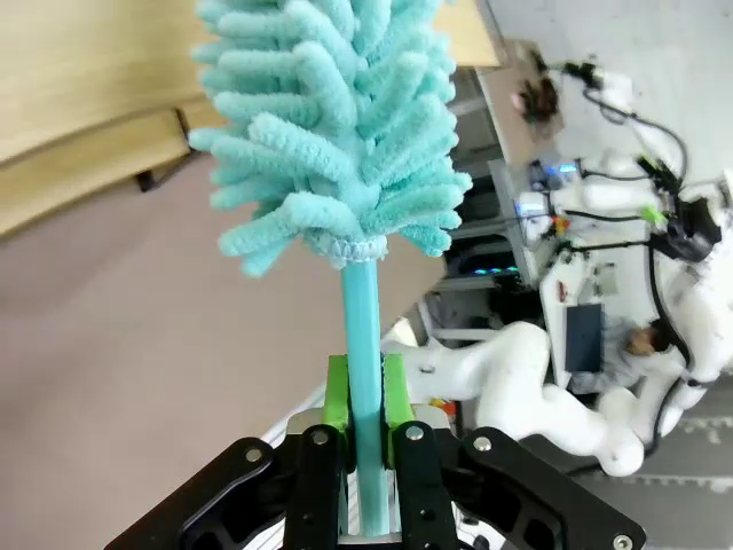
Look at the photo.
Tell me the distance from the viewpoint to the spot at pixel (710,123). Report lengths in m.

Roughly 2.094 meters.

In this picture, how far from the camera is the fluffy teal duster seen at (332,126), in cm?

The fluffy teal duster seen at (332,126) sits about 10.1 centimeters away.

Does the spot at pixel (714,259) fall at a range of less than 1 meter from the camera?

yes

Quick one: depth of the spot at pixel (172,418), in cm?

The depth is 50.0 centimeters.

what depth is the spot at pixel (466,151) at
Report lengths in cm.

Looks like 286.4 centimeters.

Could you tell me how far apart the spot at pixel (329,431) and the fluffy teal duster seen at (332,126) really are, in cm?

About 8.2 centimeters apart.

